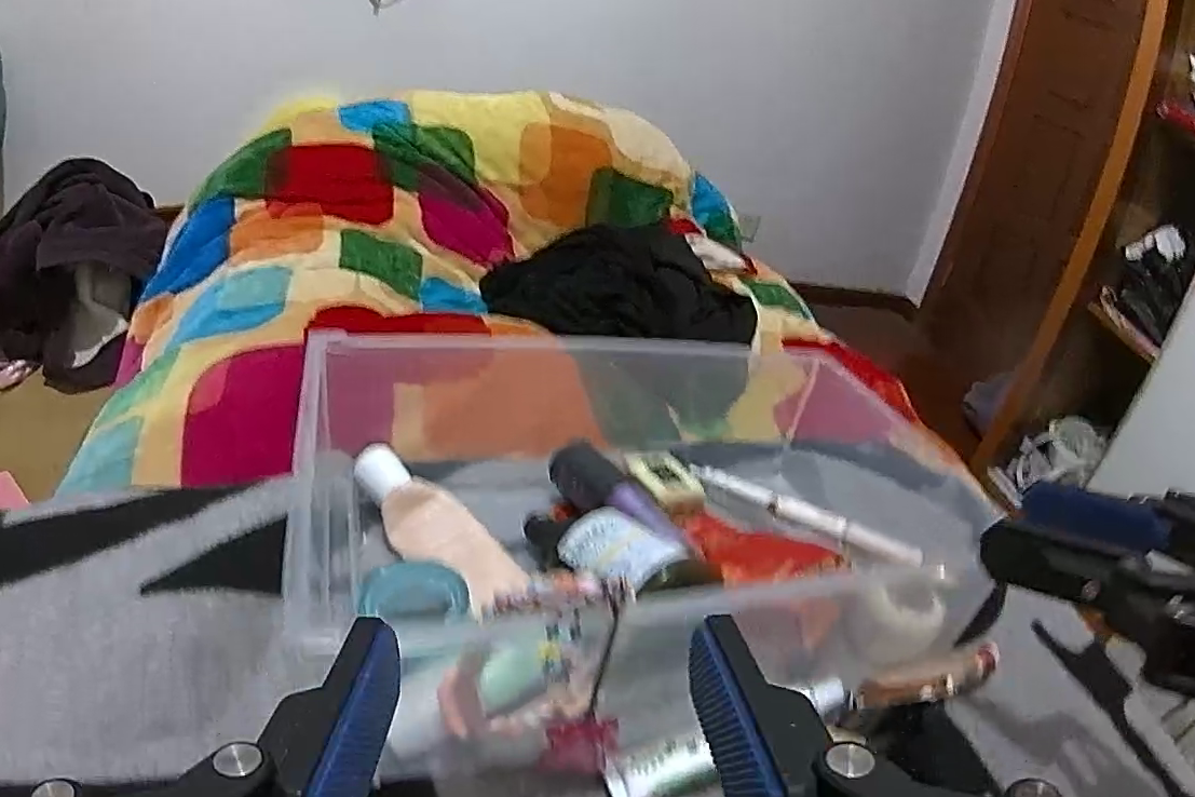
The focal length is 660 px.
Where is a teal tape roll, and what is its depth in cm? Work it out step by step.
Position in the image: (415, 594)
Edge pixels: (359, 594), (467, 587)
Size in the image = √((467 - 359)² + (594 - 587)²) = 108 px
Physical size ≈ 3.8 cm
Depth = focal length × physical size / size in the image = 660 × 3.8 / 108 = 23.2 cm
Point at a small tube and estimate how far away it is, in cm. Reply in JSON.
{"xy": [663, 767], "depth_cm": 18.6}
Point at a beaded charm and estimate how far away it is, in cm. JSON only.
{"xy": [560, 599], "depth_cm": 15.8}
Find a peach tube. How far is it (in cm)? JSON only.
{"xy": [442, 524], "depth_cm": 26.2}
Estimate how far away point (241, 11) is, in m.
1.190
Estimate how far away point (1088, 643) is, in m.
0.267
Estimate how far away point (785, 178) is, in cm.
190.6
